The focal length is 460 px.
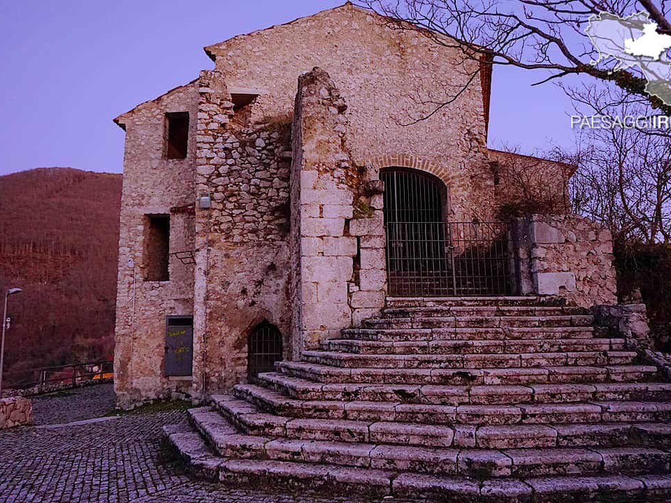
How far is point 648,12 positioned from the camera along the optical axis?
489 cm

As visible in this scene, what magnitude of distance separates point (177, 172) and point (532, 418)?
10336mm

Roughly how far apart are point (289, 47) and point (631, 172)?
29.8 feet

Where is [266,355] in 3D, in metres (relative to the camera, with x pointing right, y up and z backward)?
(-1.48, -2.23, -9.78)

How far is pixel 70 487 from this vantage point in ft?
14.2

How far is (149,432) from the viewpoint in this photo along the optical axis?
6.89m

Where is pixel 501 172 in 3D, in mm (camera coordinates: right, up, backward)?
(4286, 2049, -11738)

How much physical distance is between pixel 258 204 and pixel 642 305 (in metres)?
7.18

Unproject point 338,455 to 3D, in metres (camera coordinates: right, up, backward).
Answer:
(0.03, -1.81, -4.05)

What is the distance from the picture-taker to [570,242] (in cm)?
775

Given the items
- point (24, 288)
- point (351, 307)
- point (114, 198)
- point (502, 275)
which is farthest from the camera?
point (114, 198)

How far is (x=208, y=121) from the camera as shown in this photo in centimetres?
1021

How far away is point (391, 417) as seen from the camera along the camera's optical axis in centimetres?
448

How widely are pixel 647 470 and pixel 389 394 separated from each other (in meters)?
2.27

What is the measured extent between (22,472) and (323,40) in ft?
37.3

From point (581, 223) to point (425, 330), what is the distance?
3.88 meters

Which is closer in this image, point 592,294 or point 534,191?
point 592,294

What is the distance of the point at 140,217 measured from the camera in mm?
11695

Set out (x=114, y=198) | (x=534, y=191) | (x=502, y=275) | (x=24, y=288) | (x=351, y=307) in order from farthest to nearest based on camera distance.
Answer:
(x=114, y=198), (x=24, y=288), (x=534, y=191), (x=502, y=275), (x=351, y=307)

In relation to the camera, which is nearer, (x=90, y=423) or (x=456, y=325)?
(x=456, y=325)

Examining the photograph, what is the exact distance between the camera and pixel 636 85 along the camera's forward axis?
5838mm

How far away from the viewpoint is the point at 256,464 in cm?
416

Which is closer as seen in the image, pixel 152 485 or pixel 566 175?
pixel 152 485
